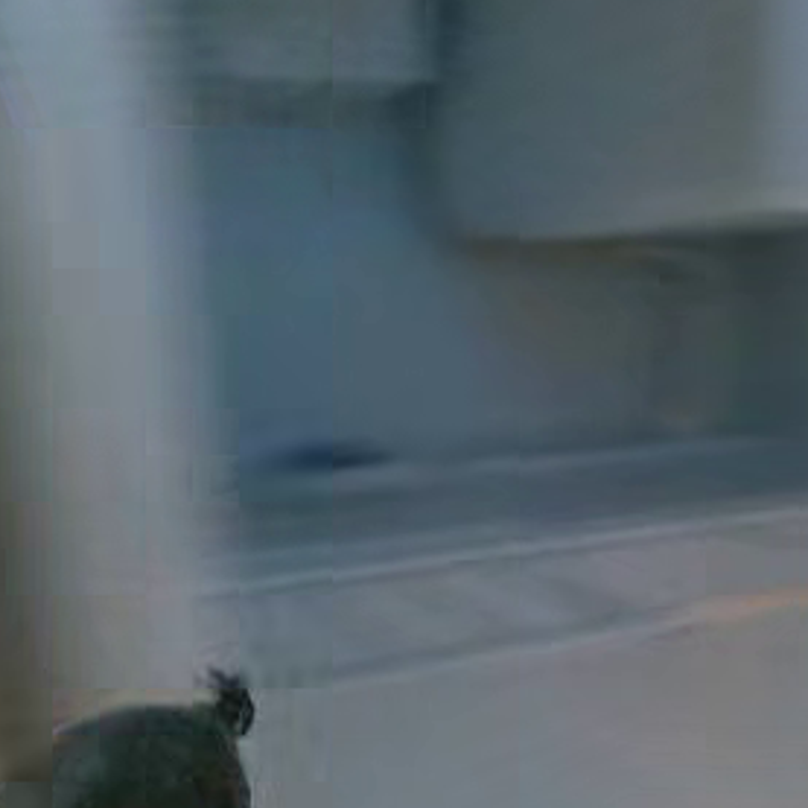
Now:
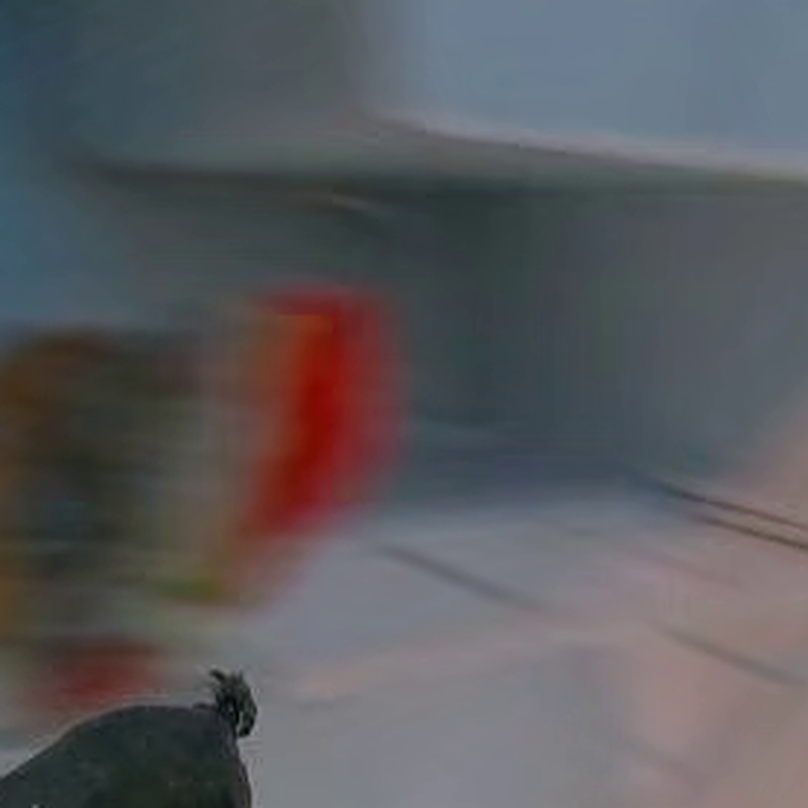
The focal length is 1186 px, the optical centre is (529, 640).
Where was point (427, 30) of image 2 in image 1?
out of view
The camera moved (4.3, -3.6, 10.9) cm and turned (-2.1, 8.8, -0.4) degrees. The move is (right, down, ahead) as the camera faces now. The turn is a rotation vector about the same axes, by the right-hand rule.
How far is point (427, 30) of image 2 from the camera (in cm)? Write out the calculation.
Same point in image 1: out of view, so can't triangulate
Depth by eye ≈ 19.6 cm
